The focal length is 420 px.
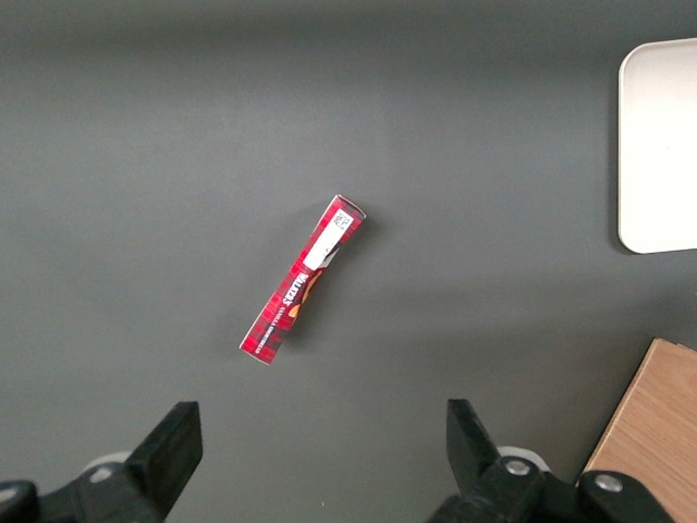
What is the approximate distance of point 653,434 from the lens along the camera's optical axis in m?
0.527

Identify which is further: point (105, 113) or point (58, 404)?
point (58, 404)

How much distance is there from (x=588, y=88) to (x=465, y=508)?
0.589 meters

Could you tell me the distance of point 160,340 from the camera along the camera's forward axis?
576mm

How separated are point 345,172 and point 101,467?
1.560 ft

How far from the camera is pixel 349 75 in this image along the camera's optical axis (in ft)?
1.712

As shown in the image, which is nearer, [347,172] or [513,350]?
[347,172]

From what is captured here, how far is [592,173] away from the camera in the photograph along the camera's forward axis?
1.791 ft

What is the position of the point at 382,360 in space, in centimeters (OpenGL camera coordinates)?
(4.3, -12.9, -58.5)

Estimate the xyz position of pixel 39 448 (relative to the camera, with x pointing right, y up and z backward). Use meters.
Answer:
(-0.445, -0.259, -0.601)

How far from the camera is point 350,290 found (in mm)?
566

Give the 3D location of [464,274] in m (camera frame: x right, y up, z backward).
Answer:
(0.151, -0.009, -0.565)

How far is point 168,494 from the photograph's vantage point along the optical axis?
119 millimetres

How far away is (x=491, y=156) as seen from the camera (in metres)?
0.538

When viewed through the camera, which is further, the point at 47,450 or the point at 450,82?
the point at 47,450

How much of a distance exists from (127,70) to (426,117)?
375 millimetres

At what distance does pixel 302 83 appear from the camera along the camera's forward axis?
524 millimetres

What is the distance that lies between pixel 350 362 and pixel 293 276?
0.164 m

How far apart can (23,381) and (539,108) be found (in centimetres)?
78.2

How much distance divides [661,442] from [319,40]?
646 mm

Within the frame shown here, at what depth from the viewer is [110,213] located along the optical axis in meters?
0.549
